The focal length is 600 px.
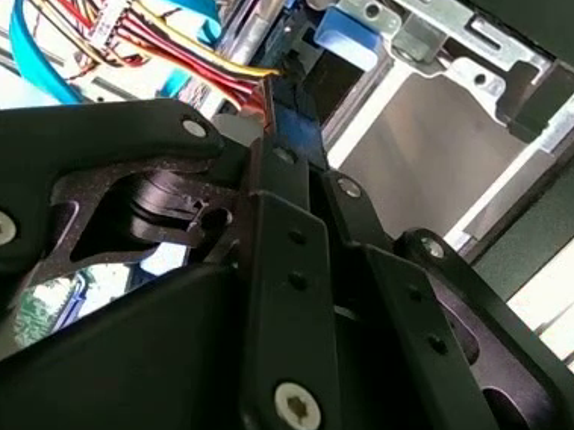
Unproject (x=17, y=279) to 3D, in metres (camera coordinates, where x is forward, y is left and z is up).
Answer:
(0.068, 0.031, -0.008)

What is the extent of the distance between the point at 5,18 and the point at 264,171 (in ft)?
0.792

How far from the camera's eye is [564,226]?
0.564 feet

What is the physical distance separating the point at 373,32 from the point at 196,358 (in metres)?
0.108

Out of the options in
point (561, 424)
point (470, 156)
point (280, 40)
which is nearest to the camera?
point (561, 424)

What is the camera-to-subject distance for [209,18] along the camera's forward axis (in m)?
0.200

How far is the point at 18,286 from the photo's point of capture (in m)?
0.070

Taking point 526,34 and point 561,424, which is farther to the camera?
point 526,34

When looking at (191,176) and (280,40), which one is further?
(280,40)

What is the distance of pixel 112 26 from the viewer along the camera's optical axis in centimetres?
14.2

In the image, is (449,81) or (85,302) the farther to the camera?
(85,302)

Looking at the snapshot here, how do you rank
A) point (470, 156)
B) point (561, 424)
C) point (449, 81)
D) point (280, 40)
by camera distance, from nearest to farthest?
point (561, 424)
point (280, 40)
point (470, 156)
point (449, 81)

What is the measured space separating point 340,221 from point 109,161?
0.047 m

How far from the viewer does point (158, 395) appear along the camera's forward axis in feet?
0.225

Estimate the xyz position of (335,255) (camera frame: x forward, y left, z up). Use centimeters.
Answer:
(11.4, -0.9, -0.7)

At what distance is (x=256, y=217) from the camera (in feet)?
0.311

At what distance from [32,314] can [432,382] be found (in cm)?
35.7

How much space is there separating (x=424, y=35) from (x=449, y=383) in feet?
0.355

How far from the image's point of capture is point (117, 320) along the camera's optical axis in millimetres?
74

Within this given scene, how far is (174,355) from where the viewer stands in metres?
0.074

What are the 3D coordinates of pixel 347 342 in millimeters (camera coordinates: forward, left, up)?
(92, -9, -19)

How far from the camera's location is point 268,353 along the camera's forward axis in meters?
0.071
